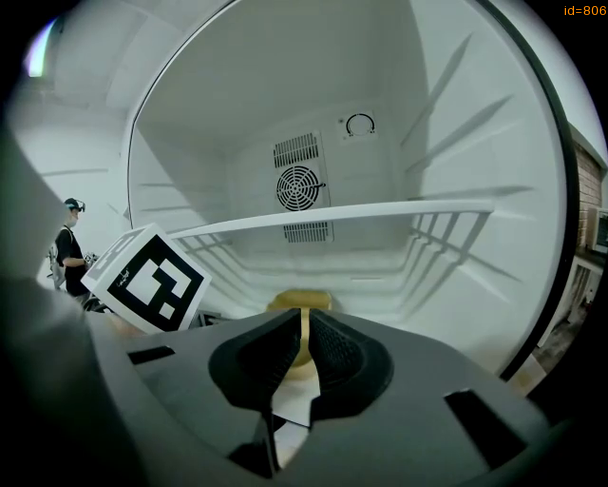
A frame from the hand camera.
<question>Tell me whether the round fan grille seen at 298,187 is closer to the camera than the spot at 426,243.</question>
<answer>no</answer>
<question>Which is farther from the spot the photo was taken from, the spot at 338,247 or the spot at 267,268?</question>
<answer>the spot at 267,268</answer>
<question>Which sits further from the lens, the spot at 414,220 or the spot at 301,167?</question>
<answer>the spot at 301,167</answer>
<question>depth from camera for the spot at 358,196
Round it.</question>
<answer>0.23m</answer>
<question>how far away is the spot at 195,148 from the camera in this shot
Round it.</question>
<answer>0.22m</answer>
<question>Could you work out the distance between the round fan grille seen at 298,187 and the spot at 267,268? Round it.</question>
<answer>0.19m</answer>
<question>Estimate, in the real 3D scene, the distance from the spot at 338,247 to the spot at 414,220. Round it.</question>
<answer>0.13m</answer>
